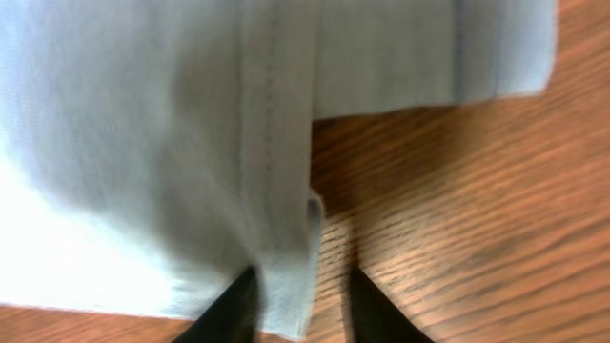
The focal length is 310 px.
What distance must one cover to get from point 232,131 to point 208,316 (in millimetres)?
39

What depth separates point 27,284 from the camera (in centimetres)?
9.3

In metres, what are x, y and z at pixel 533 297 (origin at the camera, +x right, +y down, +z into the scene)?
(0.074, 0.041, 0.098)

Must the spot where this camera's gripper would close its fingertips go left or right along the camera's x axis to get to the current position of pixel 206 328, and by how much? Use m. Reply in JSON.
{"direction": "left", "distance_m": 0.018}

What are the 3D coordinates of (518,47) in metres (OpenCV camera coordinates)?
(0.044, -0.025, 0.063)

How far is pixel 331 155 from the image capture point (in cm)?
7.7

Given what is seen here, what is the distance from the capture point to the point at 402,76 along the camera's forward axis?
65mm

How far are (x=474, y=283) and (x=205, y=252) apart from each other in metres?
0.08

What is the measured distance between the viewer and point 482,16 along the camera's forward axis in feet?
0.20

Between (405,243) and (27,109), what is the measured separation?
0.327ft

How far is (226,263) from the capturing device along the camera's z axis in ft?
0.29

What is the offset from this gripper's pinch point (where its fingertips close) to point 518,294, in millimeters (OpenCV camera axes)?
(69, 5, 2)

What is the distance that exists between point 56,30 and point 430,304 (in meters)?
0.12

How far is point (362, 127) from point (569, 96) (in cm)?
4.7

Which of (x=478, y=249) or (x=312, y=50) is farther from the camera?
(x=478, y=249)

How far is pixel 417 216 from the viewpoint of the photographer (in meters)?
0.09

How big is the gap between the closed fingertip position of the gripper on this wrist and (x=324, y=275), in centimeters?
0.7

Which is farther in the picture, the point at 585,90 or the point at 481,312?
the point at 481,312

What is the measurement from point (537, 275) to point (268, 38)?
0.10 meters

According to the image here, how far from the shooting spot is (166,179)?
7.6 cm

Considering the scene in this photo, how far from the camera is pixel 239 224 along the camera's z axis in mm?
81

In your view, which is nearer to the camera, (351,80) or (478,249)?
(351,80)

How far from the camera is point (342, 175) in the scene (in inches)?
3.15

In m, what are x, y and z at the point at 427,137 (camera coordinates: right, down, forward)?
(0.030, -0.008, 0.075)
